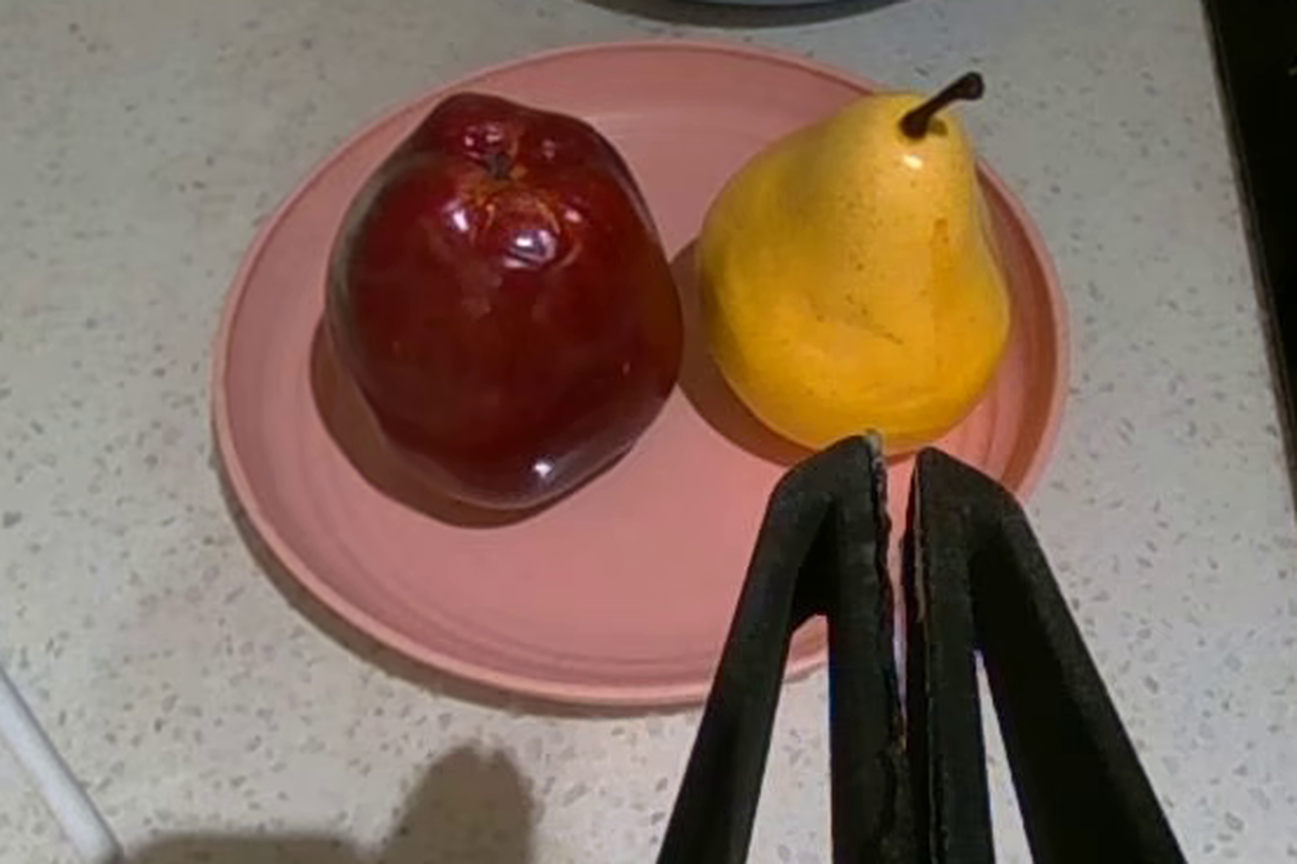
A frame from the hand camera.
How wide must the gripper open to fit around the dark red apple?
72 mm
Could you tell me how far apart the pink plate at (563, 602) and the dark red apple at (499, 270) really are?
77 mm
